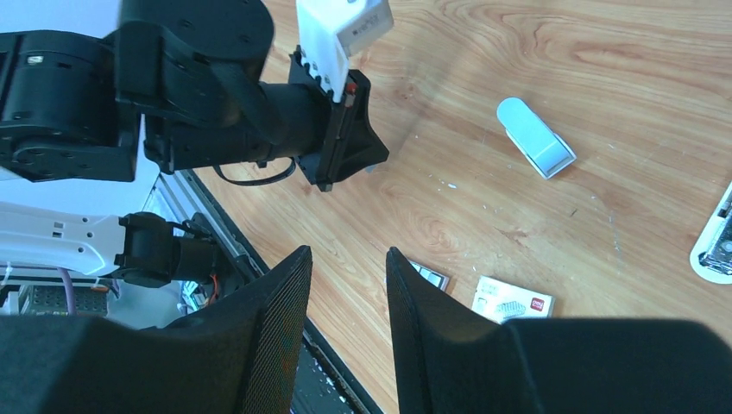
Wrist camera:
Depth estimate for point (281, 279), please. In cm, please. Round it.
I'd say 10 cm.
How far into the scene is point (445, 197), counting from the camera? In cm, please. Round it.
Around 35 cm.
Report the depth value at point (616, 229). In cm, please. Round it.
It's about 26 cm away.
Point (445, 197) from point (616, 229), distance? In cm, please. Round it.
14 cm
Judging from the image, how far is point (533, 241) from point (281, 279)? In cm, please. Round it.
~25 cm
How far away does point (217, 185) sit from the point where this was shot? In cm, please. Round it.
That's 62 cm.
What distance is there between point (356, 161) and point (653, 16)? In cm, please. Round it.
The distance is about 26 cm.
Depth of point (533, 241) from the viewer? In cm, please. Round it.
29 cm, roughly.
